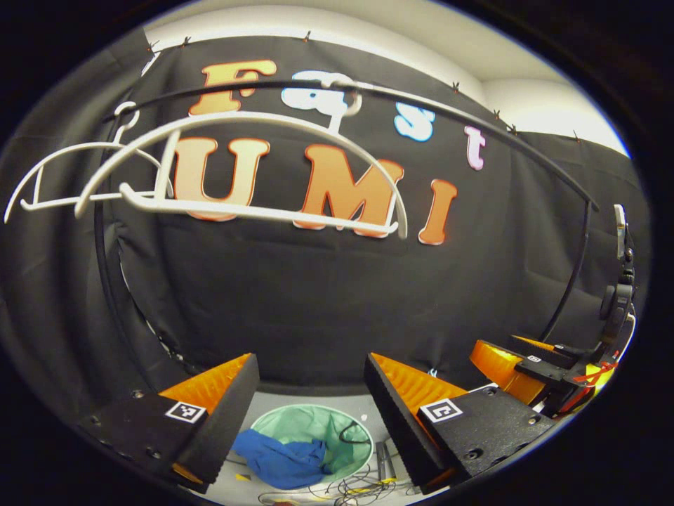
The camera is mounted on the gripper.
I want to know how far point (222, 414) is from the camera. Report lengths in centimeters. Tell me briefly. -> Estimated at 6.5 centimeters.
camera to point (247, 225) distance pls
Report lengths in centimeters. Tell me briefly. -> Roughly 66.8 centimeters.
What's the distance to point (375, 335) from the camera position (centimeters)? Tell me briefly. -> It's 88.1 centimeters away.
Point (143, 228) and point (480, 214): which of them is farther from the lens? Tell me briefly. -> Probably point (480, 214).
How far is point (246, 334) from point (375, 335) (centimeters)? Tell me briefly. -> Looks like 53.7 centimeters.
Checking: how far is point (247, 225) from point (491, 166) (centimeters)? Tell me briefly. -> I get 97.8 centimeters.
